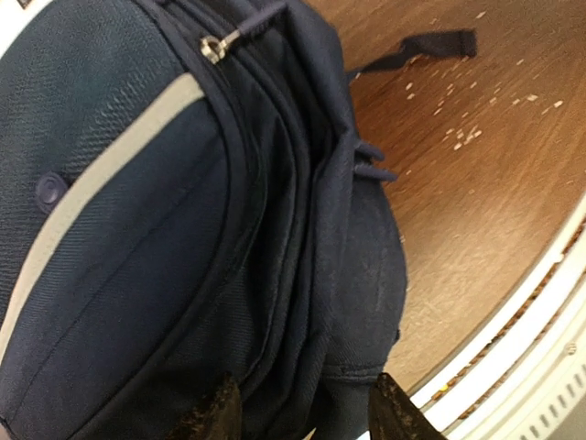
Operator: Please tell me how far I should go up or down in the gripper's own frame to center on the bag @ (198, 228).
(A) down 5 cm
(B) up 5 cm
Robot: (B)
Operator: How far does the bag @ (198, 228) sit to either side of the jaws?
(A) right 3 cm
(B) left 3 cm
Robot: (B)
